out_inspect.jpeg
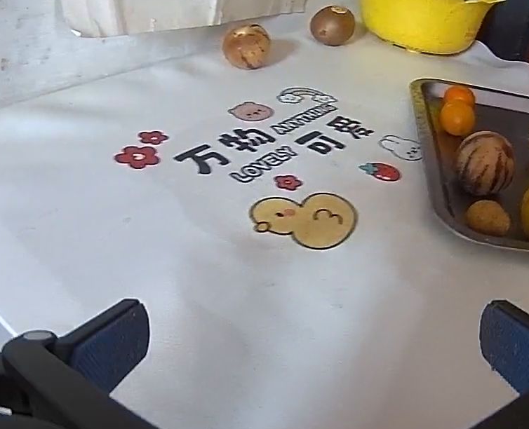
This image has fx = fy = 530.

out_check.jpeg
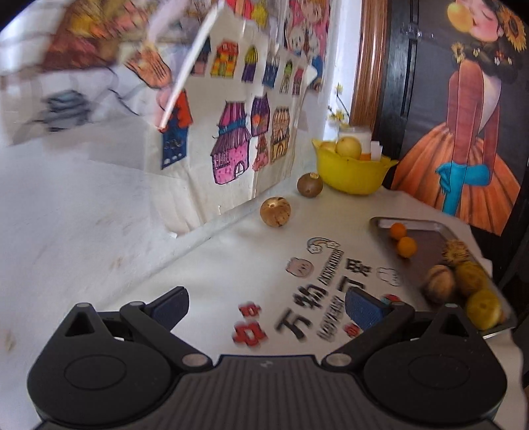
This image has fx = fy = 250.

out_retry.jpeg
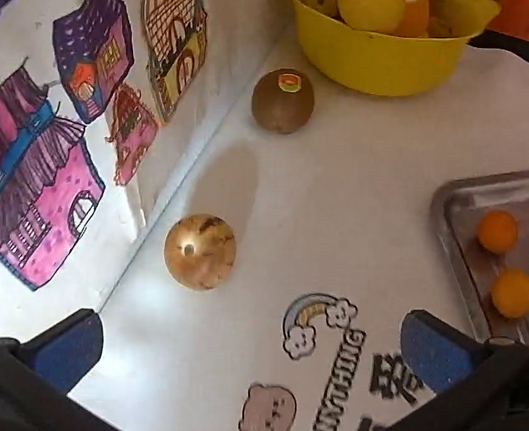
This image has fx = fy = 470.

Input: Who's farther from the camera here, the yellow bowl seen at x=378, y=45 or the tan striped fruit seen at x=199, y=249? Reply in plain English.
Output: The yellow bowl, by depth.
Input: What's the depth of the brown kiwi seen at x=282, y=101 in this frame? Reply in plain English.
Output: Around 0.386 m.
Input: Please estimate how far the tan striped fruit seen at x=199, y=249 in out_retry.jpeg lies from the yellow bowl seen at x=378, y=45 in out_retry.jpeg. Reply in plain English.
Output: Just about 0.222 m.
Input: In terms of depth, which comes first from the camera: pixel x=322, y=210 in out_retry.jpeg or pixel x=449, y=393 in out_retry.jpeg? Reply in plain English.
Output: It looks like pixel x=449, y=393 in out_retry.jpeg is nearer.
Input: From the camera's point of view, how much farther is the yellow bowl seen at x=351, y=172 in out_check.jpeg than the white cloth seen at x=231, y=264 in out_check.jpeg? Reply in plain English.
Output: Approximately 0.208 m.
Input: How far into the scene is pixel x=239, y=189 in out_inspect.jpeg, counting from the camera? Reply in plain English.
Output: Depth: 0.341 m.
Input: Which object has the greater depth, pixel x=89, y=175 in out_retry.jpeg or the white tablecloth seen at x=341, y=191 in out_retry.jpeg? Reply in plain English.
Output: The white tablecloth seen at x=341, y=191 in out_retry.jpeg, by depth.
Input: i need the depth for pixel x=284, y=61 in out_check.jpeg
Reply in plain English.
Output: It's roughly 0.341 m from the lens.
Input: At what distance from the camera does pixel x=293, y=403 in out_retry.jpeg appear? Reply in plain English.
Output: I'd say 0.272 m.
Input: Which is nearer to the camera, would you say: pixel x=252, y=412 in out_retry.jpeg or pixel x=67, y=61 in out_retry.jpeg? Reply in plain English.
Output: It looks like pixel x=67, y=61 in out_retry.jpeg is nearer.
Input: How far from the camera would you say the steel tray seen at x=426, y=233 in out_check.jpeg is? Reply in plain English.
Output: Its depth is about 0.430 m.
